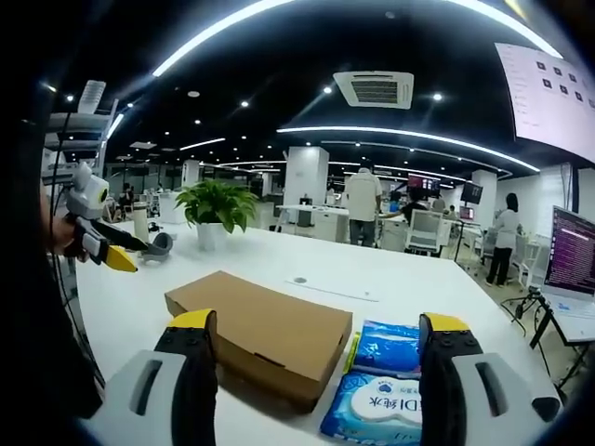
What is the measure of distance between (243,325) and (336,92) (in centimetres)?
328.0

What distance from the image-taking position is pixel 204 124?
3685 mm

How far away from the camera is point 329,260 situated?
83.0 cm

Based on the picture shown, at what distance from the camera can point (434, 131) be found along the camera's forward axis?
3208 mm

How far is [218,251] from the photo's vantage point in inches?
30.70

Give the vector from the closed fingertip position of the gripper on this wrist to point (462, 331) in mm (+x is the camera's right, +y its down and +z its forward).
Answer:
(64, -3, -62)

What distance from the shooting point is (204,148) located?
17.430 feet

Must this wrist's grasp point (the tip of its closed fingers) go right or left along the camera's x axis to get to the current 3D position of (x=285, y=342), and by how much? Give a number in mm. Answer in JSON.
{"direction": "left", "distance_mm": 45}

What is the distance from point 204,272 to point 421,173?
6.564 meters

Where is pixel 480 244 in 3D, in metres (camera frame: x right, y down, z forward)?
(2.963, 0.319, 2.520)

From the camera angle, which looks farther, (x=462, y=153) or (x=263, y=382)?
(x=462, y=153)

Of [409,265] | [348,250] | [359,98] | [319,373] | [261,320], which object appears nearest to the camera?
[319,373]

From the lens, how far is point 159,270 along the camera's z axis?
495 millimetres

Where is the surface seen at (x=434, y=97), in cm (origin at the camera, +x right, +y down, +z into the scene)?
(182.9, -195.4, 202.9)

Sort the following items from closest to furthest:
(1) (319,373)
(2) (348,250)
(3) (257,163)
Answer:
1. (1) (319,373)
2. (2) (348,250)
3. (3) (257,163)

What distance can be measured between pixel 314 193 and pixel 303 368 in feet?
18.407

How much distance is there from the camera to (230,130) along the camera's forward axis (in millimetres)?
4260

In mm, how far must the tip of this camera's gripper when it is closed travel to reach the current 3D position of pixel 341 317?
177

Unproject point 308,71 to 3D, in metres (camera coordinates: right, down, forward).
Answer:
(-0.064, -2.097, 2.017)

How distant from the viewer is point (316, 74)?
2104 mm

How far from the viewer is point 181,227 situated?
114.2 cm

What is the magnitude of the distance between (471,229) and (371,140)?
3.468m

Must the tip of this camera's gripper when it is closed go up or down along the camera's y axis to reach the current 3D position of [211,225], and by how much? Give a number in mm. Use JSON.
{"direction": "up", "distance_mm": 62}

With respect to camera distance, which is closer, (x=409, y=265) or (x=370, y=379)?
(x=370, y=379)

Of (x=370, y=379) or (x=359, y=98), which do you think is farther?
(x=359, y=98)

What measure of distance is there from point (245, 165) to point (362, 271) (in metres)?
5.865

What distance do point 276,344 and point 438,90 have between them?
3204 mm
